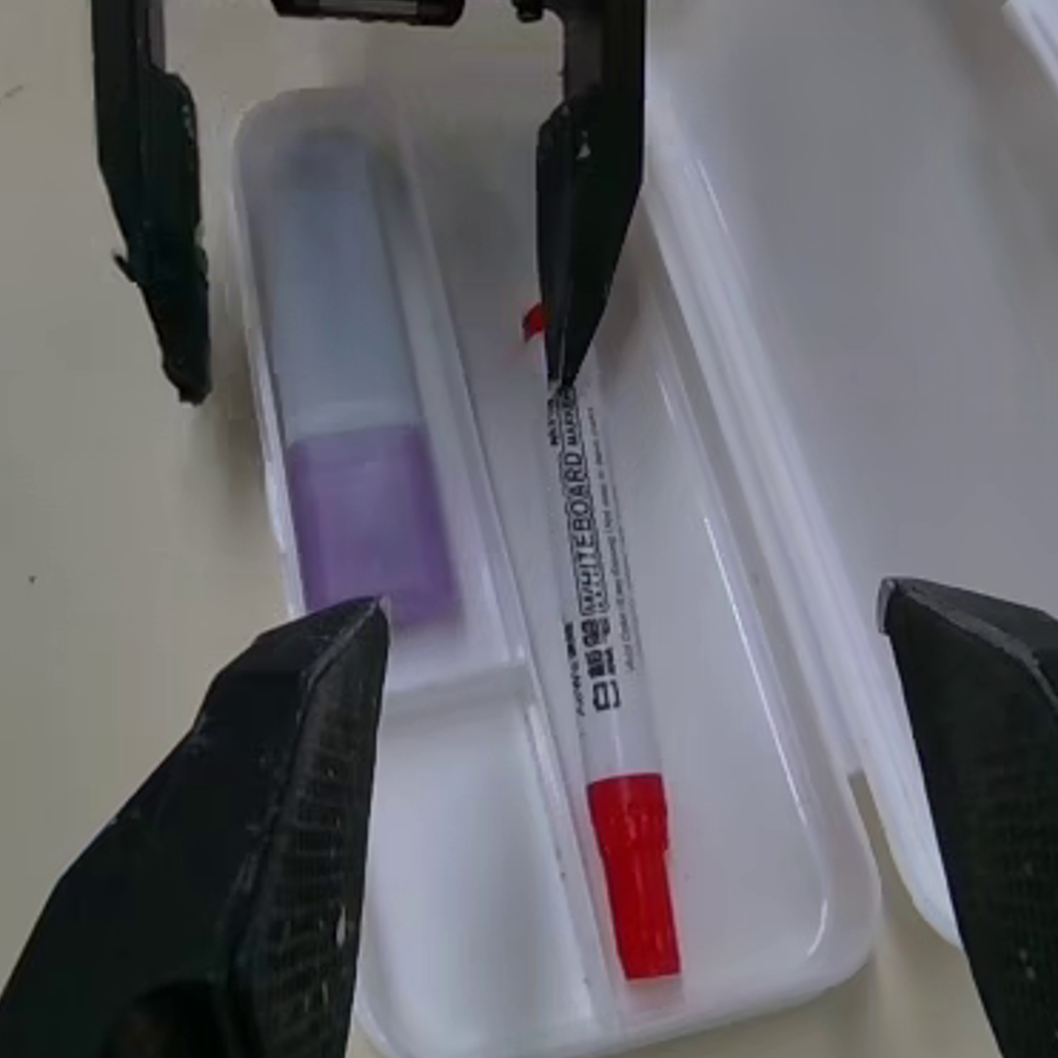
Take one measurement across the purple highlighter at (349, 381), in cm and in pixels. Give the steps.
True size ~ 2.7 cm
Opposite edges: (276, 395), (411, 370)
Size in pixels = sqrt((411 - 276)**2 + (395 - 370)**2) = 137 px
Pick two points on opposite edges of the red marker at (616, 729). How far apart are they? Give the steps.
True size ~ 10.9 cm
Opposite edges: (564, 389), (654, 975)
Size in pixels = sqrt((654 - 564)**2 + (975 - 389)**2) = 593 px
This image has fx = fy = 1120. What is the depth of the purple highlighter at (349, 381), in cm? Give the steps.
Distance from the camera = focal length * true size / size in pixels = 1120 * 2.7 / 137 = 22.1 cm
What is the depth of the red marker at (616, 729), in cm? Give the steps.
Distance from the camera = focal length * true size / size in pixels = 1120 * 10.9 / 593 = 20.6 cm
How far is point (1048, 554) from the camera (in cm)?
15.6
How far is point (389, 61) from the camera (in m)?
0.272
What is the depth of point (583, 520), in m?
0.215
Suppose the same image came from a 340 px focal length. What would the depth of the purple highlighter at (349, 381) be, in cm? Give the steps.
Distance from the camera = focal length * true size / size in pixels = 340 * 2.7 / 137 = 6.7 cm
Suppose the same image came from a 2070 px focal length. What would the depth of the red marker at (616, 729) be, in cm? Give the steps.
Distance from the camera = focal length * true size / size in pixels = 2070 * 10.9 / 593 = 38.0 cm
